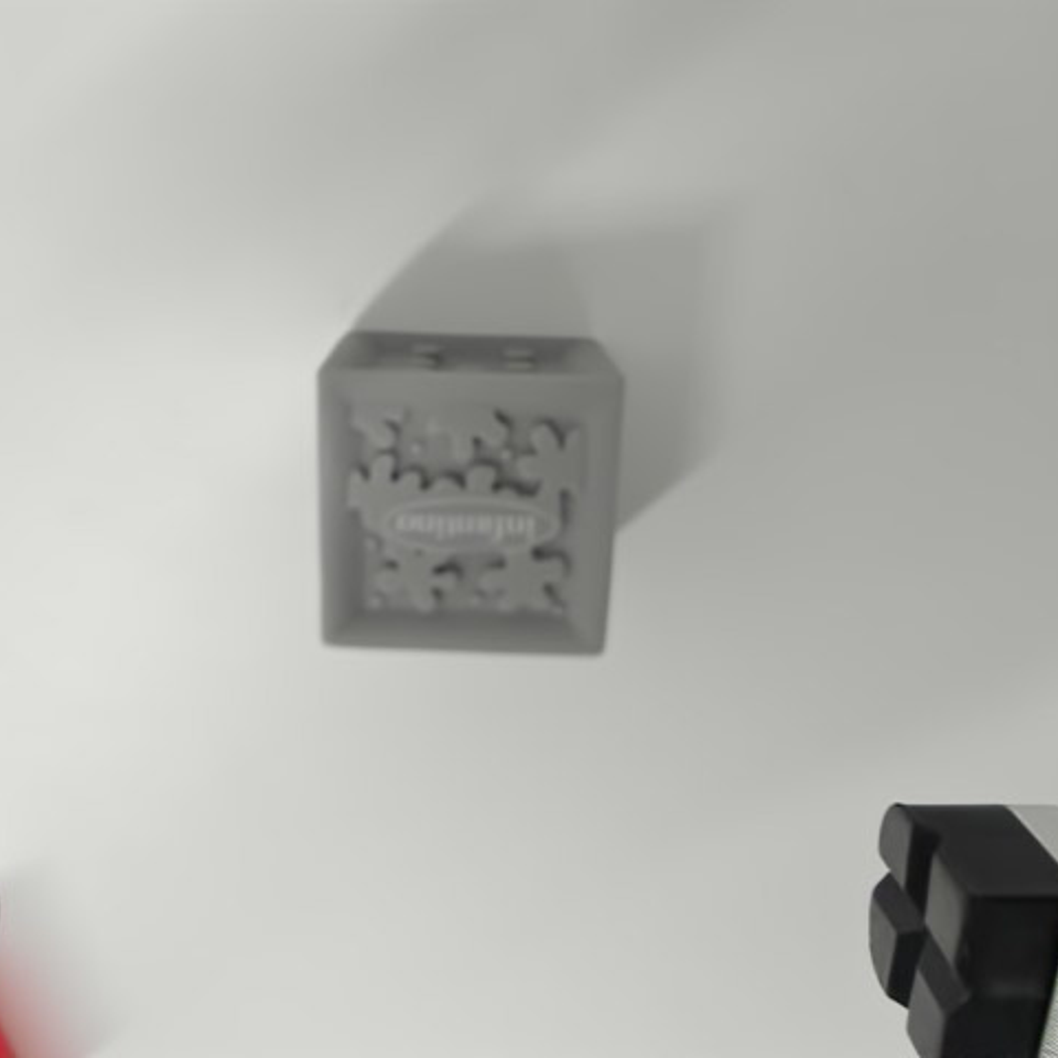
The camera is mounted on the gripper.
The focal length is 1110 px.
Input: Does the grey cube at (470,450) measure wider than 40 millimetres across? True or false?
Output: true
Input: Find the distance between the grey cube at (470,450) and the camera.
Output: 20.4 centimetres
